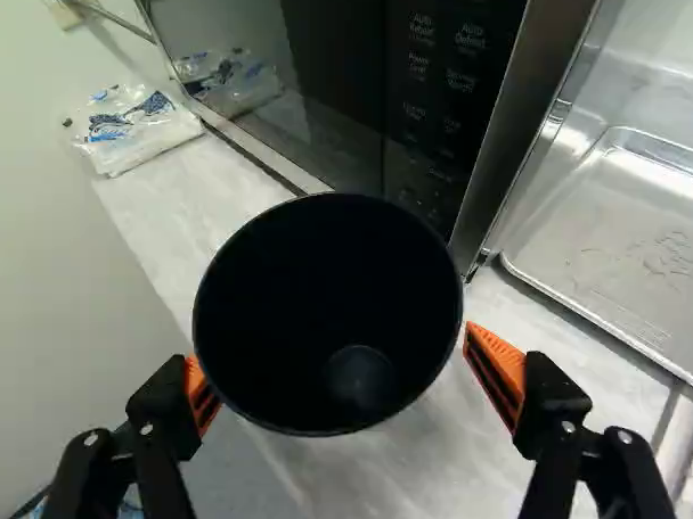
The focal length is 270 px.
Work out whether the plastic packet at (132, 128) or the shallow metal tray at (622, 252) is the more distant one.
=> The plastic packet
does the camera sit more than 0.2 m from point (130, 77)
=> Yes
